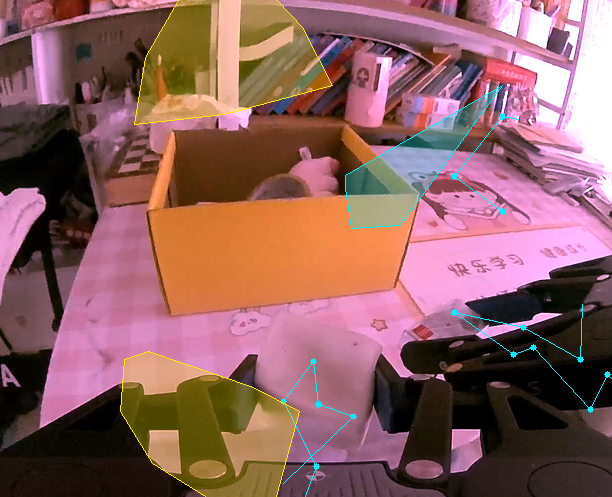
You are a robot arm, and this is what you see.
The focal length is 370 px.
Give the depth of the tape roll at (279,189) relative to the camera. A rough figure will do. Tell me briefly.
Around 422 millimeters.
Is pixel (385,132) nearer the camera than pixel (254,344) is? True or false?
false
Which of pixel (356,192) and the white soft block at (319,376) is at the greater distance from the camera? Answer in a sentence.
Pixel (356,192) is farther.
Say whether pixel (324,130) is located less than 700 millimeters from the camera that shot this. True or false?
true
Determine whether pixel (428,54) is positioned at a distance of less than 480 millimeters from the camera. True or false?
false
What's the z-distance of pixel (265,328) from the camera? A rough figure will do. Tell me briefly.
Maybe 338 millimeters.
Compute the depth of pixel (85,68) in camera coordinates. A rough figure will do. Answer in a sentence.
Its depth is about 766 millimeters.
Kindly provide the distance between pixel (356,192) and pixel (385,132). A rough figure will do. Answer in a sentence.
That's roughly 426 millimeters.
